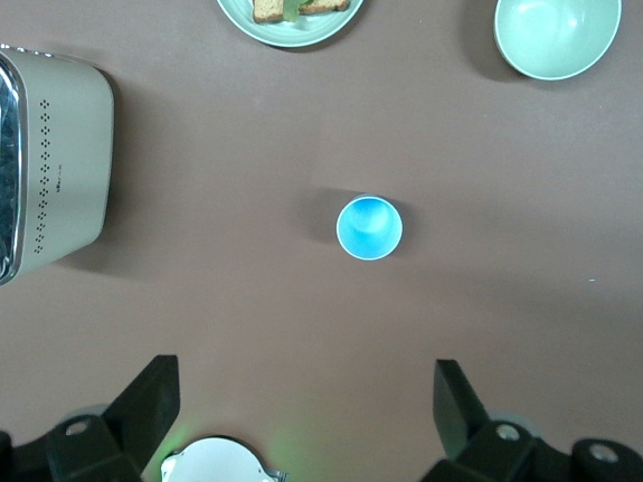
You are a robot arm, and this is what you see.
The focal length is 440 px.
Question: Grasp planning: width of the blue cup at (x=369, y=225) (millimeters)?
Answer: Approximately 85 mm

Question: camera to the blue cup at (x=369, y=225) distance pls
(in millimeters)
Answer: Approximately 589 mm

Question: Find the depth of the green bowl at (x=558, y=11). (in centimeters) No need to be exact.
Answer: Approximately 51 cm

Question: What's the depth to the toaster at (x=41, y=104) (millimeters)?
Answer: Approximately 434 mm

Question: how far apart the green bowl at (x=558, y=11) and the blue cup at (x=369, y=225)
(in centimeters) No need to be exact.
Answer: Approximately 35 cm

